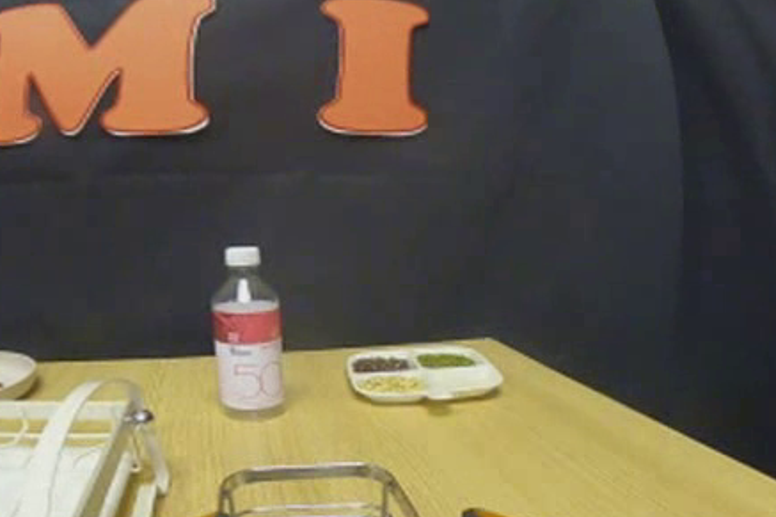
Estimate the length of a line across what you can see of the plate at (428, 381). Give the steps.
Real size ≈ 16.8 cm
Edges: (348, 373), (499, 373)
Size in the image = 499 - 348 = 151 px
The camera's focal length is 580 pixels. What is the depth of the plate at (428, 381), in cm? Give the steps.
Distance = focal length · real size / size in the image = 580 · 16.8 / 151 = 64.5 cm
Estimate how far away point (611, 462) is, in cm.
40.4
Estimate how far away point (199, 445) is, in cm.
47.8
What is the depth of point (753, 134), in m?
0.657
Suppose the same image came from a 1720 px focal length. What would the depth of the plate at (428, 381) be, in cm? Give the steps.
Distance = focal length · real size / size in the image = 1720 · 16.8 / 151 = 191.4 cm
